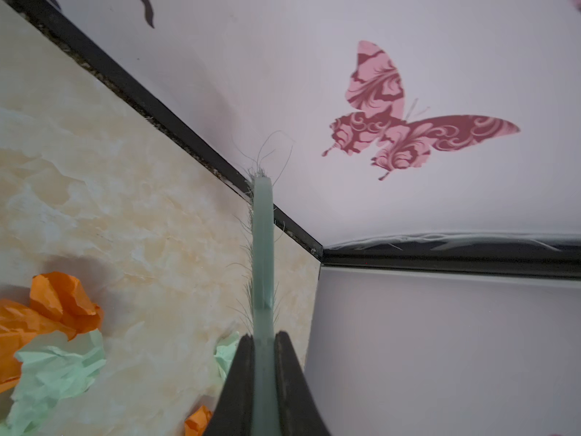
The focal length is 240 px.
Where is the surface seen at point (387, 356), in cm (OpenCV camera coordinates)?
(16.2, 22.1, 44.9)

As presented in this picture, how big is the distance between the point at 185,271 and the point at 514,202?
42.4 centimetres

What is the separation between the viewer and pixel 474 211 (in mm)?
387

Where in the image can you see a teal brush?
[261,264]

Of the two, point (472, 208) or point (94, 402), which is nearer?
point (94, 402)

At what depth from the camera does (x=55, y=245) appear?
6.97 inches

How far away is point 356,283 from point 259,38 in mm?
451

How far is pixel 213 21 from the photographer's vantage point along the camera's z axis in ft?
0.685

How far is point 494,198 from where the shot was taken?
35.6 cm

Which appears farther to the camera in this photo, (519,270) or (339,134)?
(519,270)

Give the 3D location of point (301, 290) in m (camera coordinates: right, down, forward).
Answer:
(0.016, 0.121, 0.450)

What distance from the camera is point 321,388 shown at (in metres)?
0.478

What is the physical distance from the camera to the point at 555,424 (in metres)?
0.337

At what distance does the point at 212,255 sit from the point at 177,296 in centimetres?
6.1

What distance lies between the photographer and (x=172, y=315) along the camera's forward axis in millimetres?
253

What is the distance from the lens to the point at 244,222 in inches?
13.73

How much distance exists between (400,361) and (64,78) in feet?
1.840

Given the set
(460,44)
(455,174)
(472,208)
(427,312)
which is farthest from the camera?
(427,312)
